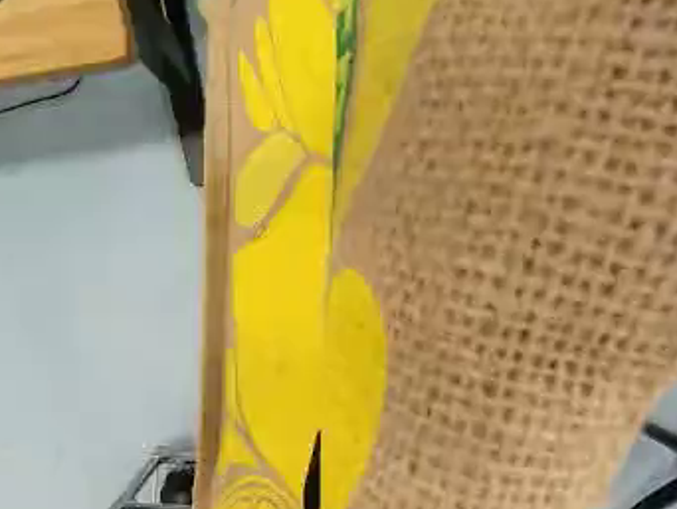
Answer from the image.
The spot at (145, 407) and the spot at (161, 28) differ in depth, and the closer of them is the spot at (161, 28).
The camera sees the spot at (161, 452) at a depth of 44.5 in.
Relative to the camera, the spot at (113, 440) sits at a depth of 44.8 in.
